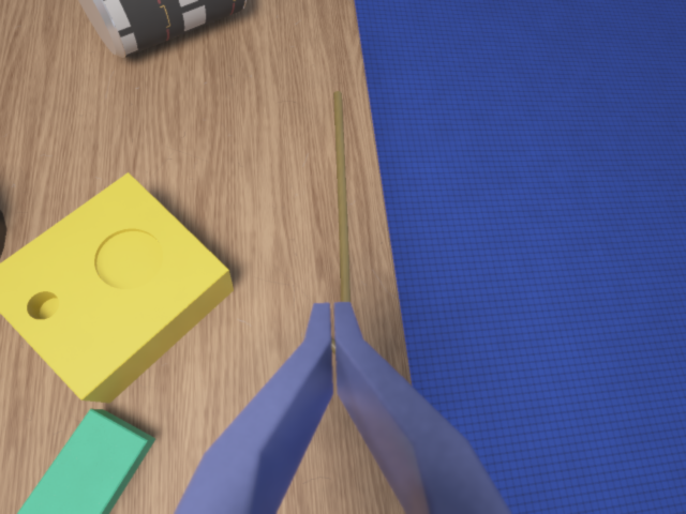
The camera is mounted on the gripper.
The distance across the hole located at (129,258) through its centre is 1.4 inches.
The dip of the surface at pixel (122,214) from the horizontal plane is 0°.
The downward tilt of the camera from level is 68°.
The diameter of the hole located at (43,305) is 0.6 inches.
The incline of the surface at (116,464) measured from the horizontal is 0°.
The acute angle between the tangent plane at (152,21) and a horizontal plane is 83°.
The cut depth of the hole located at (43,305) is 0.6 inches.
